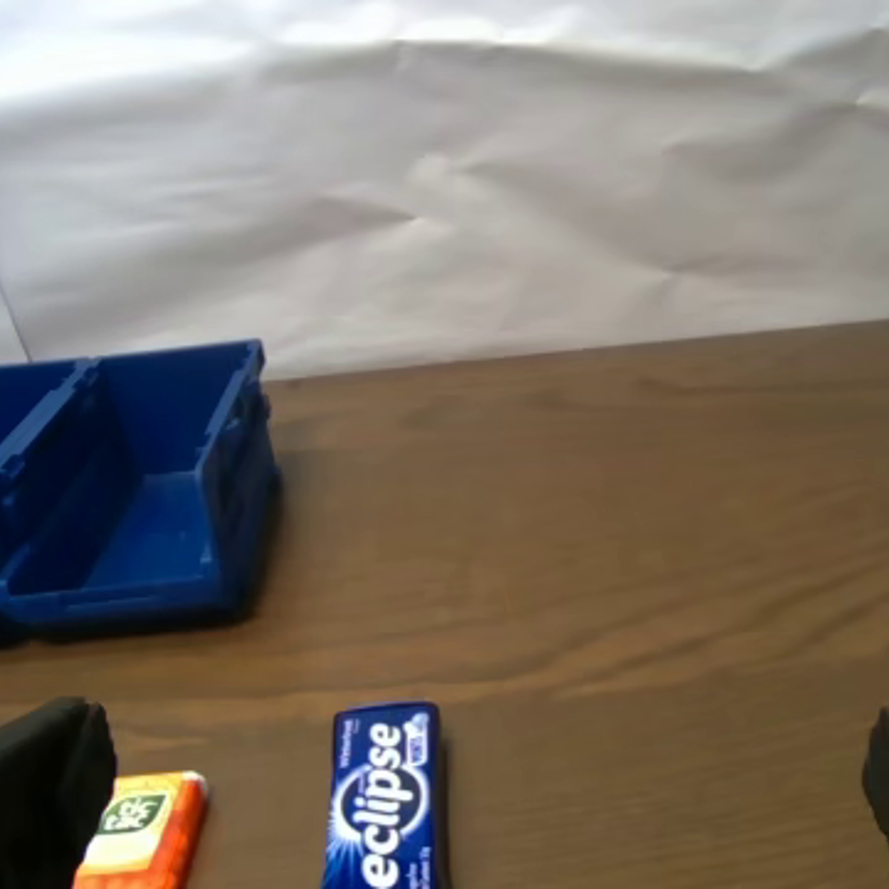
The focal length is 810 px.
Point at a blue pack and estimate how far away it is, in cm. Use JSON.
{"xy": [386, 798], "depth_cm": 26.2}
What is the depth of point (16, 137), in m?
0.519
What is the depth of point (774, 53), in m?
0.541
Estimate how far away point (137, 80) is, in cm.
51.1
